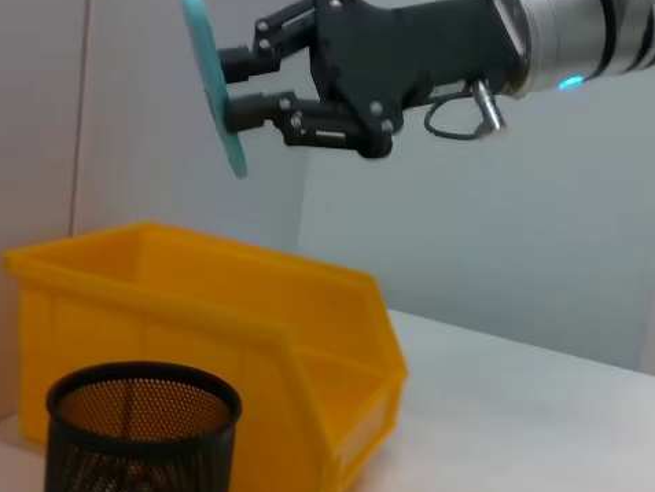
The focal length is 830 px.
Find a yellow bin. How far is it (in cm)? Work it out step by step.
Position in the image: (334, 388)
Edge pixels: (19, 324), (394, 415)
Size in pixels = sqrt((394 - 19)**2 + (415 - 324)**2) = 386 px
Physical size ~ 23.8 cm
Depth = focal length * physical size / size in pixels = 830 * 23.8 / 386 = 51.2 cm
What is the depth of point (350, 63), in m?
0.385
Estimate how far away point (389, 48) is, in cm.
38.9
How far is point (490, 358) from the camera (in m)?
0.794
